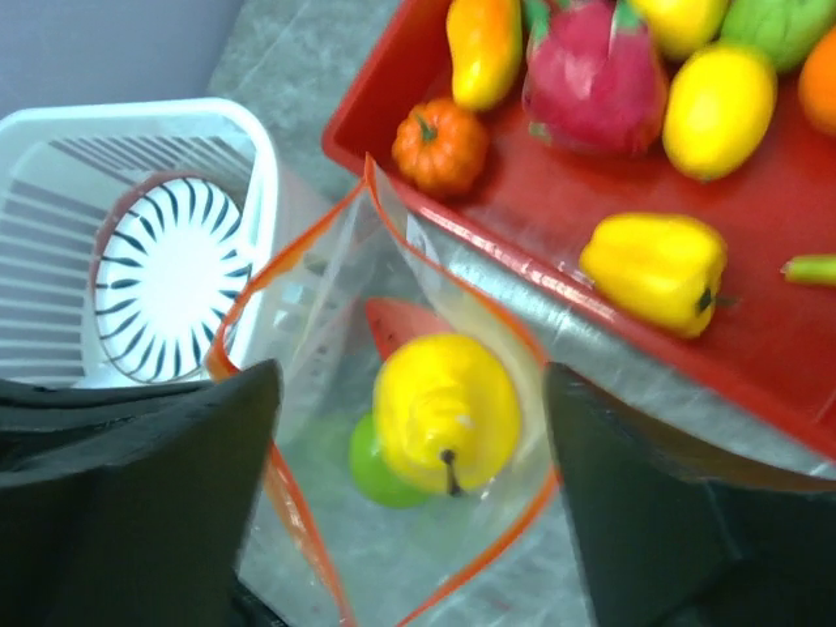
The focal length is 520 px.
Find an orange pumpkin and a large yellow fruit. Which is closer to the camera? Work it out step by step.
Orange pumpkin: at (439, 149), depth ~ 41.4 cm
Large yellow fruit: at (724, 90), depth ~ 32.7 cm
Compare the depths: 32.7 < 41.4
Answer: large yellow fruit
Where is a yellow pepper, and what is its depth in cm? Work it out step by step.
Position in the image: (657, 264)
Endpoints: (594, 232), (717, 293)
Apparent span = sqrt((717 - 594)**2 + (293 - 232)**2) = 137 px
Real span ~ 8.6 cm
Depth = focal length * real span / apparent span = 520 * 8.6 / 137 = 32.6 cm
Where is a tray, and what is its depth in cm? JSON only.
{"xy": [764, 353], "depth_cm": 34.8}
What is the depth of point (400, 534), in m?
0.44
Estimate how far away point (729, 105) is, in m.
0.33
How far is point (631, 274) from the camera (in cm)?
32.8
